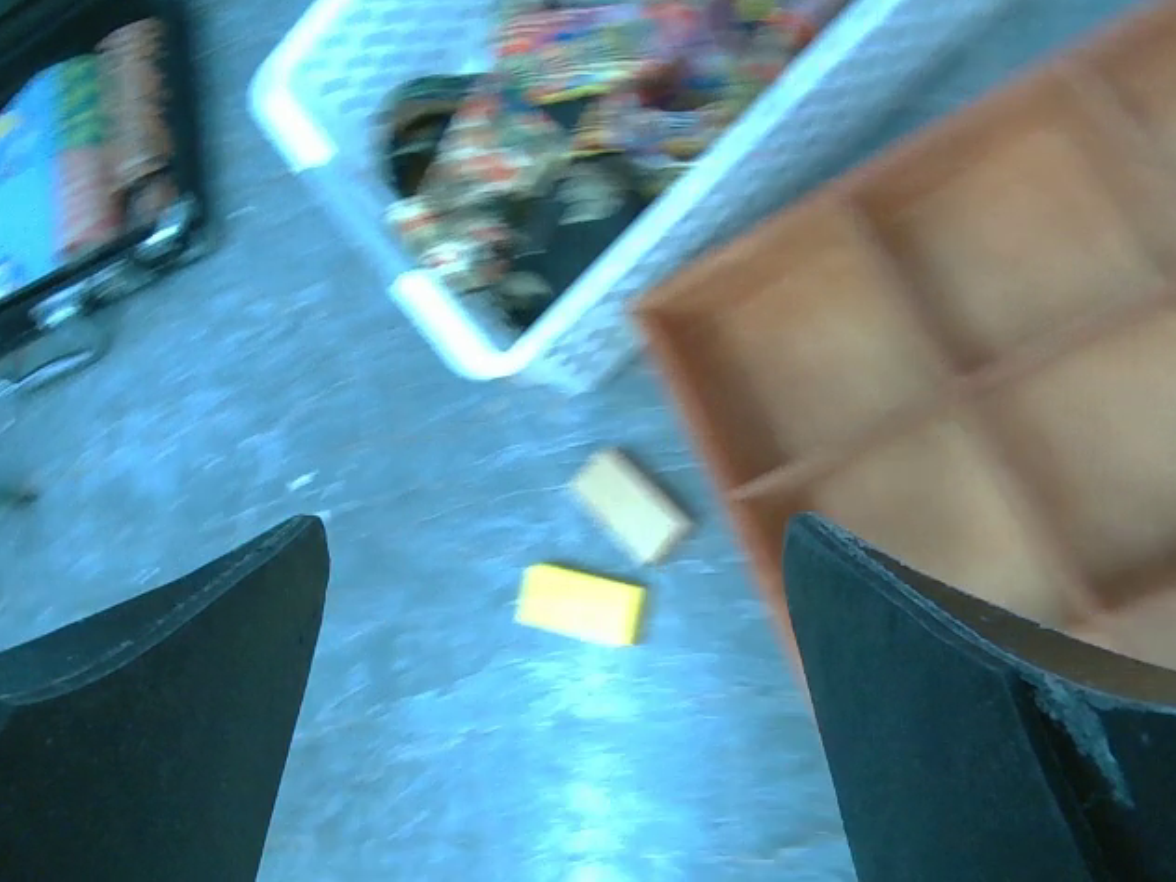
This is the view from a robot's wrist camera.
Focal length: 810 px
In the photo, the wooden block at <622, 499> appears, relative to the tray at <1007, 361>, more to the left.
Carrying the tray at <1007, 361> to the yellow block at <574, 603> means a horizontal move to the left in the frame.
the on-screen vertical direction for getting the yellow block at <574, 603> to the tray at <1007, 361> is up
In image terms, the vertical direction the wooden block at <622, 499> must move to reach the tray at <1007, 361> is up.
